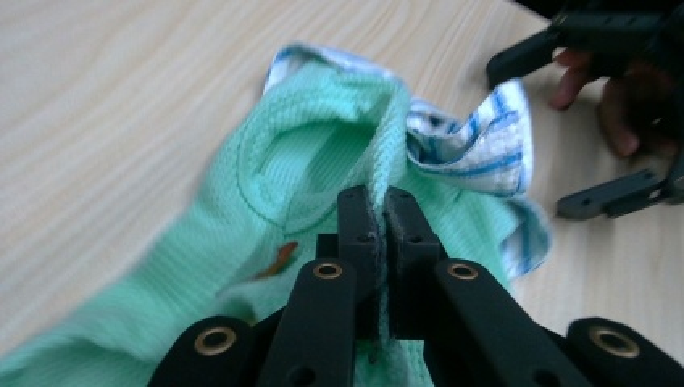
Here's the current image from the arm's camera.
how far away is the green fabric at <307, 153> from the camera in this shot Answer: I'd say 15.7 cm.
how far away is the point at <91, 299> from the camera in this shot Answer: I'd say 11.3 cm.
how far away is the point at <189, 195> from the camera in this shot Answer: I'd say 14.0 cm.
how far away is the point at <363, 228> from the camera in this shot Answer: I'd say 8.3 cm.
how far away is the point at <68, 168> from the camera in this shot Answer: I'd say 13.3 cm.
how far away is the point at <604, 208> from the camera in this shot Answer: I'd say 16.5 cm.
